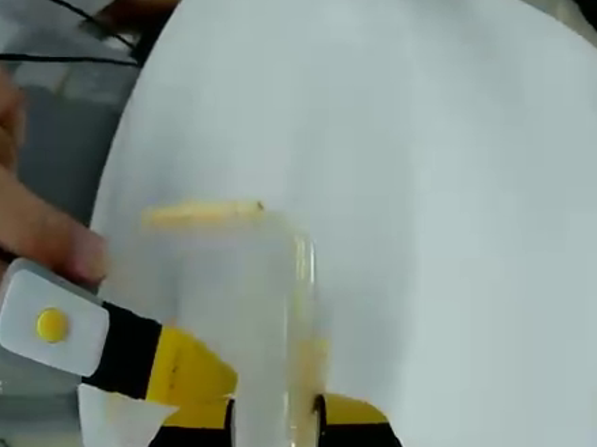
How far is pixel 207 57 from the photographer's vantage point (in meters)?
0.26

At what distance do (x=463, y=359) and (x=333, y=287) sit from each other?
11.2 cm

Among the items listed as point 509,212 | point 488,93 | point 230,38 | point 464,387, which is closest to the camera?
point 464,387

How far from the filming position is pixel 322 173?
212mm

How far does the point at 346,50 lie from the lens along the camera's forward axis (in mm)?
245

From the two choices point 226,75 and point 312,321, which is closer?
point 312,321

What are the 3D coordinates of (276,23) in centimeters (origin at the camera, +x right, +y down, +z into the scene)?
(-1.8, -22.8, 26.9)

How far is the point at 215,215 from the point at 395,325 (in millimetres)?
152

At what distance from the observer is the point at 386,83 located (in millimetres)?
230

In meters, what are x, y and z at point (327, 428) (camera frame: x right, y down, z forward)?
(0.011, 0.063, 0.073)

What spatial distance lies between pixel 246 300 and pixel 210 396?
10.4 cm

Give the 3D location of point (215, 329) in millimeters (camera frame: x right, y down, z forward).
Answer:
(-59, 75, 189)

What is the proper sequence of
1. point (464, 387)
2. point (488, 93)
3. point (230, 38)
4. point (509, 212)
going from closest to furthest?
point (464, 387), point (509, 212), point (488, 93), point (230, 38)

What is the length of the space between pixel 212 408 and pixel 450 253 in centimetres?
18.0

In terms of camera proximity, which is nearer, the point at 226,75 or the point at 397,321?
the point at 397,321

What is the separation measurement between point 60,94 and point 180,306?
0.880 feet

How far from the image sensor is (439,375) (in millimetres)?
165

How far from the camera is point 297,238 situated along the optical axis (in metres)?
0.20

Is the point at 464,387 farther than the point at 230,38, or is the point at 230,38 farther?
the point at 230,38

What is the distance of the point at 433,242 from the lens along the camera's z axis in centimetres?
19.0

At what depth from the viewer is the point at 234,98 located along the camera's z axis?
240 millimetres

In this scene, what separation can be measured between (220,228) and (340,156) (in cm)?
10.5

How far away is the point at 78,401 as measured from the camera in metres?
0.19
